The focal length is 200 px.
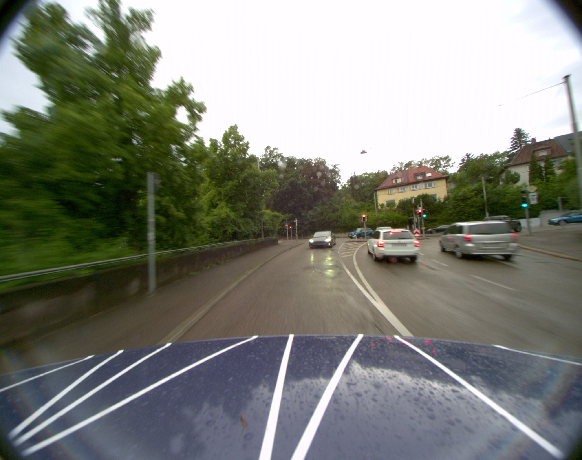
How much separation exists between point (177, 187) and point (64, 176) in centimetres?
453

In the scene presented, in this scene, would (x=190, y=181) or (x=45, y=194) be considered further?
(x=190, y=181)

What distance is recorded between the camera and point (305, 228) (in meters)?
49.6

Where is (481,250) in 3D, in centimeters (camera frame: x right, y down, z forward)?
(717, 68, 775)

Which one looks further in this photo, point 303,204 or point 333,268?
point 303,204

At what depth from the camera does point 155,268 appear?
560 cm

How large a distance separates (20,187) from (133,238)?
2.94 metres

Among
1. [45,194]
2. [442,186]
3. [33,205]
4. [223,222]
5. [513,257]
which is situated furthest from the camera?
[442,186]

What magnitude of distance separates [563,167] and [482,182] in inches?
1077

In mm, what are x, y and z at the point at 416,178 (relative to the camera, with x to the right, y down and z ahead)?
(30554, -13148, 50170)

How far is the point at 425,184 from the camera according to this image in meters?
48.5

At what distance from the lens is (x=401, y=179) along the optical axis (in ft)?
170

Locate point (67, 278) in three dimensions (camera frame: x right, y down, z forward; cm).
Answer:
(-368, 75, 335)

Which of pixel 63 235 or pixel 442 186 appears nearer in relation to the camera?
pixel 63 235

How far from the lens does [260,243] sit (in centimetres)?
1742

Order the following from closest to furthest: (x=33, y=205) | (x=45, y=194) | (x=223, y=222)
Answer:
(x=33, y=205) < (x=45, y=194) < (x=223, y=222)

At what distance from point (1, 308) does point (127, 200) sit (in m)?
5.51

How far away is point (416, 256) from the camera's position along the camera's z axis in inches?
306

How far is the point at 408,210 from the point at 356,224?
34.5ft

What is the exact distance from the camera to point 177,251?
900 centimetres

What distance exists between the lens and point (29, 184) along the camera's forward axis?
461 centimetres

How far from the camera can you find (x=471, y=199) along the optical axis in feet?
124

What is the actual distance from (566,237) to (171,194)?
26.5 metres
